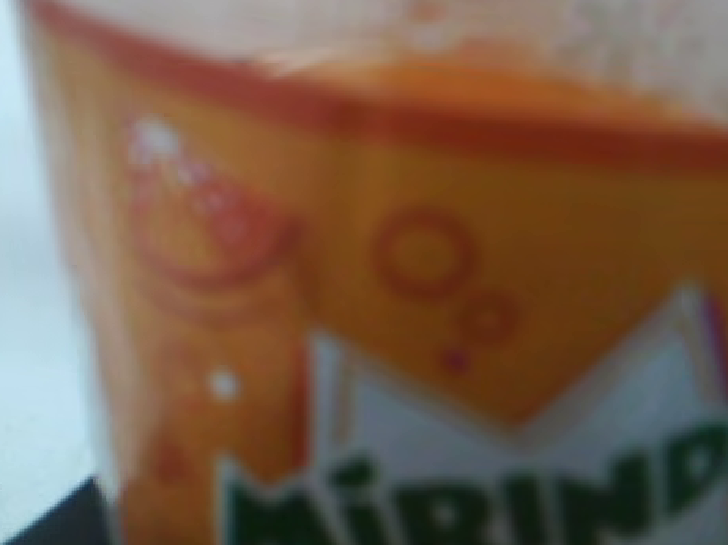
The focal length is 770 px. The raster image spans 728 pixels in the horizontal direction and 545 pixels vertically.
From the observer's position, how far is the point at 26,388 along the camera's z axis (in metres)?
0.221

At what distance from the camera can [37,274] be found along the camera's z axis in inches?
10.28

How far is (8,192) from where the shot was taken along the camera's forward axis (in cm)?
30.0

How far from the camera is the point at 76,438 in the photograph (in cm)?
20.6

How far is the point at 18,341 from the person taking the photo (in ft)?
0.774
